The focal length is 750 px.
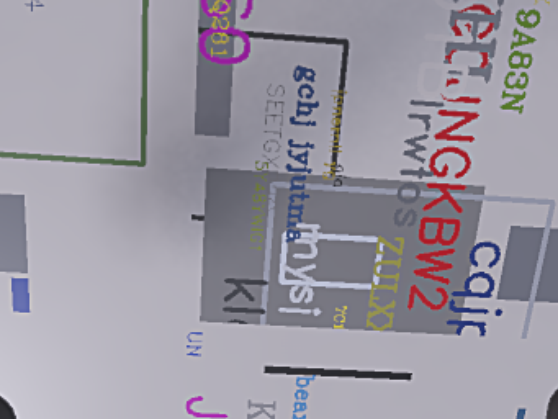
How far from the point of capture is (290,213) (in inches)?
5.99

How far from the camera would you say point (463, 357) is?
0.163 meters

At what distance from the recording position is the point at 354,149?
0.149 metres

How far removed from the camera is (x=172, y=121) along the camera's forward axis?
14.6 cm

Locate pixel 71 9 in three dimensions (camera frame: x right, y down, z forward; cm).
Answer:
(-3.8, -3.6, 14.0)

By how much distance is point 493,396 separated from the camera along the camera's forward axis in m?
0.166

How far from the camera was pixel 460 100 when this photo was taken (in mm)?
147

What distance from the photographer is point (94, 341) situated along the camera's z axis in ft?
0.520

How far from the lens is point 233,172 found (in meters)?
0.149

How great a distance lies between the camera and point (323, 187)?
5.95 inches
